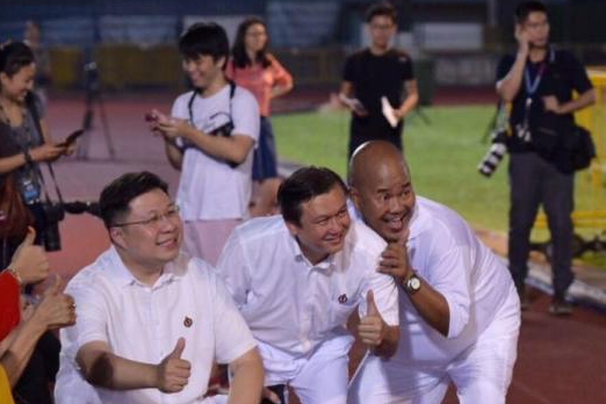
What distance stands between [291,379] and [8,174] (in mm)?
2998

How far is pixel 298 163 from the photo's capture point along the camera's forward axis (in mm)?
21694

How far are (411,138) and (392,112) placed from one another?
14.5 m

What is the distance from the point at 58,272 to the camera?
43.7ft

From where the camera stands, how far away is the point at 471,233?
6.62 metres

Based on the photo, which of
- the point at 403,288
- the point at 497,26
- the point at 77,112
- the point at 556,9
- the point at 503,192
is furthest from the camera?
the point at 556,9

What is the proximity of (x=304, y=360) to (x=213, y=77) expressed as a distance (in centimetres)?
303

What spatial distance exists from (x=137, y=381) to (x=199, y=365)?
13.6 inches

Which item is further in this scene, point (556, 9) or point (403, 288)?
point (556, 9)

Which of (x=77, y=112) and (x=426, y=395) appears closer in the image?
(x=426, y=395)

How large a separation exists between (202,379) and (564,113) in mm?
5588

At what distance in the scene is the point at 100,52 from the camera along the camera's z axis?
4344cm

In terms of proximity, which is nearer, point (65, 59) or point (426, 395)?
point (426, 395)

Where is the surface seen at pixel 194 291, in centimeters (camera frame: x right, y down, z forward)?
(-39, 33, 601)

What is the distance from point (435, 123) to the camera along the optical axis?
3015 centimetres

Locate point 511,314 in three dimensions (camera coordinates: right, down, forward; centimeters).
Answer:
(84, 45, 668)

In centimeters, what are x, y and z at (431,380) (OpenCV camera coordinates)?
(51, 71, 657)

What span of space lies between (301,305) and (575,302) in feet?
19.3

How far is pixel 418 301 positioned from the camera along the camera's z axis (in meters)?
6.04

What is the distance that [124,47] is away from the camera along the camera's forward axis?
43354mm

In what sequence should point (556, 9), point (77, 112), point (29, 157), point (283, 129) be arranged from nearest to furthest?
point (29, 157) → point (283, 129) → point (77, 112) → point (556, 9)

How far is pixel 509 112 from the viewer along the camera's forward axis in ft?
37.2

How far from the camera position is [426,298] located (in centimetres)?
603
